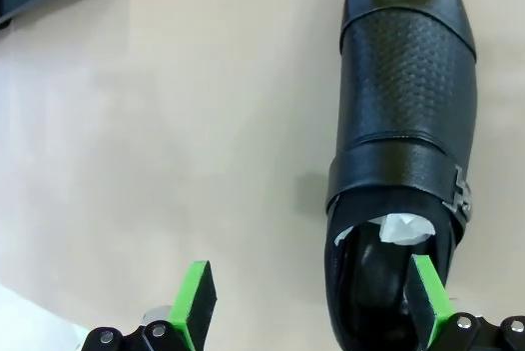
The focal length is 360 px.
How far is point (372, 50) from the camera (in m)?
0.186
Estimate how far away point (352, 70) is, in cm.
19.4
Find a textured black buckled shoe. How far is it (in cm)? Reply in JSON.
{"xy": [408, 78], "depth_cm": 17.4}
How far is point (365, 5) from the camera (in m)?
0.194
